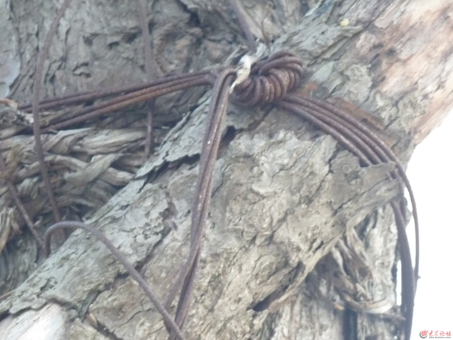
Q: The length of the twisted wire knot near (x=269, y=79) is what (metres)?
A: close to 0.045 m
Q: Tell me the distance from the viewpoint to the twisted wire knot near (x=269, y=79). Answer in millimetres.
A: Its depth is about 580 mm.
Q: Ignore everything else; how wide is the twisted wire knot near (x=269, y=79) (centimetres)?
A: That'd be about 2.5 cm.
